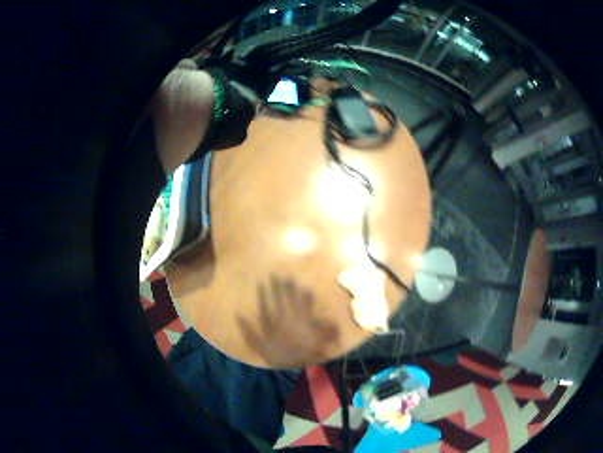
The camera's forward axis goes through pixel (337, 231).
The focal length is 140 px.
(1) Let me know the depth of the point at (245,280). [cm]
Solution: 21.8 cm or so.
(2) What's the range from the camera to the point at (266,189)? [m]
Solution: Maybe 0.242 m.
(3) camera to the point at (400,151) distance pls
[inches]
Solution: About 10.4 in from the camera.
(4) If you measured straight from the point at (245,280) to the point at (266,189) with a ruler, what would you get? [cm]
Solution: Just about 16.9 cm.
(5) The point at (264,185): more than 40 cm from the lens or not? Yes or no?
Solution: no
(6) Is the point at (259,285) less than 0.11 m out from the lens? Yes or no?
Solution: no
